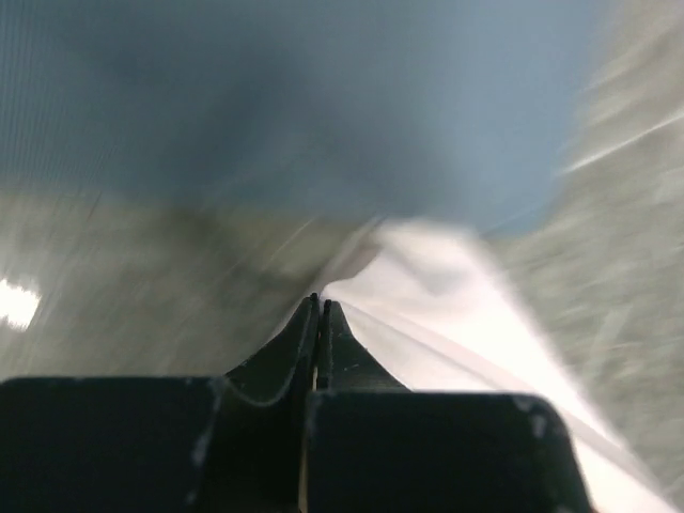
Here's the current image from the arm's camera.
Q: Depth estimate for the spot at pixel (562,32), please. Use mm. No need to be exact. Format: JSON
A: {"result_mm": 211}
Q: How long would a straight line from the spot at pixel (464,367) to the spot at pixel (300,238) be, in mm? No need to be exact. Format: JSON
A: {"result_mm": 129}
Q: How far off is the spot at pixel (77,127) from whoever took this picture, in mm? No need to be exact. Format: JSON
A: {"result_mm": 128}
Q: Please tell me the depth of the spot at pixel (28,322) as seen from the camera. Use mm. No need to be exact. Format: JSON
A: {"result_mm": 135}
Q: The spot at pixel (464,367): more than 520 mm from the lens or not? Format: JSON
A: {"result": false}
